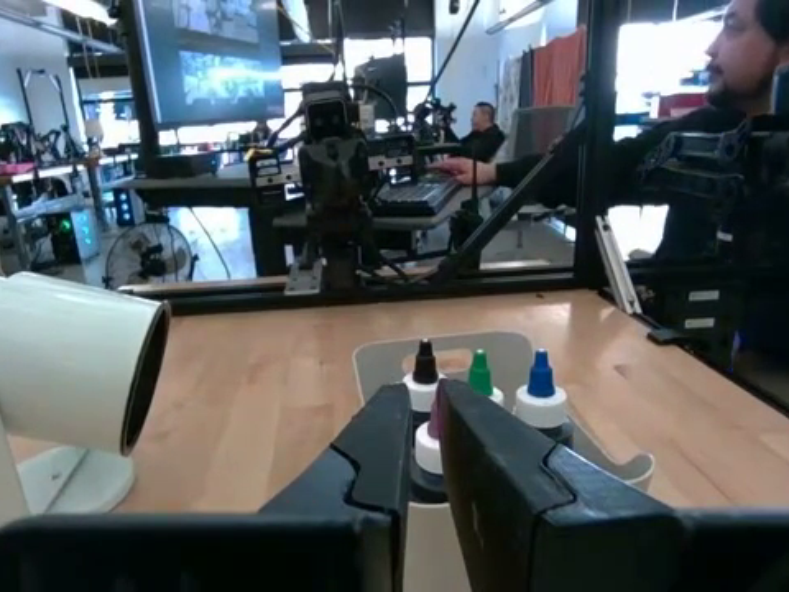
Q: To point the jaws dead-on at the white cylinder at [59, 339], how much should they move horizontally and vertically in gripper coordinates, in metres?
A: left: 0.195 / down: 0.073
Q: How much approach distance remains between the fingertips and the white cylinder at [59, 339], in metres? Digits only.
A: 0.192
